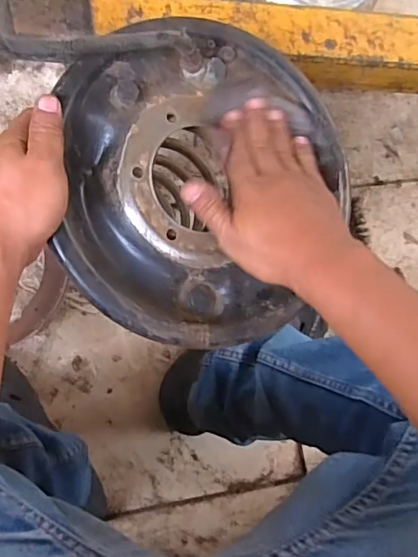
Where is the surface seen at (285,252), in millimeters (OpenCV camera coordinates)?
(52, -19, 364)

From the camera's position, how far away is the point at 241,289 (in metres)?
0.438

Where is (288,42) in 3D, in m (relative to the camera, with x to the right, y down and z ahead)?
(0.092, -0.282, 0.597)

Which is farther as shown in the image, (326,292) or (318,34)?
(318,34)

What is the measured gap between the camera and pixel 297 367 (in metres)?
0.537

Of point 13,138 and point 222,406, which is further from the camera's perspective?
point 222,406

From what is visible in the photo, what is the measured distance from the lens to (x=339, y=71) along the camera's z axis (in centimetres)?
63.6

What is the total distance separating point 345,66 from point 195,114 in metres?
0.301

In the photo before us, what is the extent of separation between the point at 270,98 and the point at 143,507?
1.766 ft

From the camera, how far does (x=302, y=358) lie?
0.539m

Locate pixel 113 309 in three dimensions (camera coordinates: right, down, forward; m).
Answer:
(-0.072, 0.023, 0.374)

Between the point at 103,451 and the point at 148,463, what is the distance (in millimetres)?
64

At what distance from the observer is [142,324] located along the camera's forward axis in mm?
381

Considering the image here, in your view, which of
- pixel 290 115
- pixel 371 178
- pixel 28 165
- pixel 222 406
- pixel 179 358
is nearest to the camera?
pixel 28 165

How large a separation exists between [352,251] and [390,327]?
5.7cm

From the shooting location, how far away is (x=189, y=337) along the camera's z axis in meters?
0.396

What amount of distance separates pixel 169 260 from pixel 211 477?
1.356 feet

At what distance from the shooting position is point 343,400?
484 mm

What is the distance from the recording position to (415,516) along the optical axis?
37.1cm

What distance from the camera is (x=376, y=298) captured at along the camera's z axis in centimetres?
32.9

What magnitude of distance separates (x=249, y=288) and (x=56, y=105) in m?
0.216

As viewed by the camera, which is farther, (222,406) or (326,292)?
(222,406)

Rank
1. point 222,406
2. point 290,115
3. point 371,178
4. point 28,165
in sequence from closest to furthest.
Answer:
point 28,165
point 290,115
point 222,406
point 371,178
